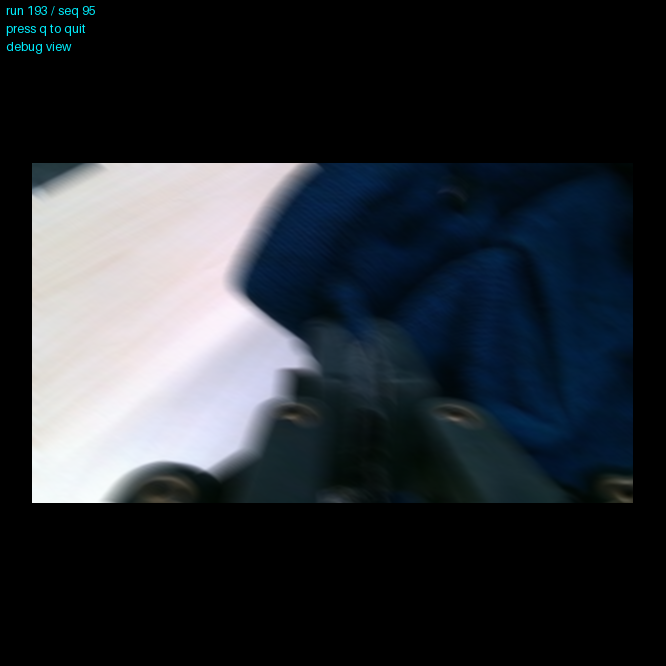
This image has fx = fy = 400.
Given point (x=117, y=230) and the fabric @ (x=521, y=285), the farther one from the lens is point (x=117, y=230).
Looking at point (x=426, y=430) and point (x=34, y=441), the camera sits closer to point (x=426, y=430).
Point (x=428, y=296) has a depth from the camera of 0.108 metres.
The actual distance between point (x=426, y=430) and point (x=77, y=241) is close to 0.327 metres.
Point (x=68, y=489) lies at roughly 0.210 metres from the camera.
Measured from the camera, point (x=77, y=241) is 0.301 metres away.
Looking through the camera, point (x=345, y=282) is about 0.097 metres away.
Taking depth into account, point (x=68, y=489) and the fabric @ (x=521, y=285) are 0.239 metres apart.
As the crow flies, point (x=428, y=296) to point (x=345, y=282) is 0.025 metres.
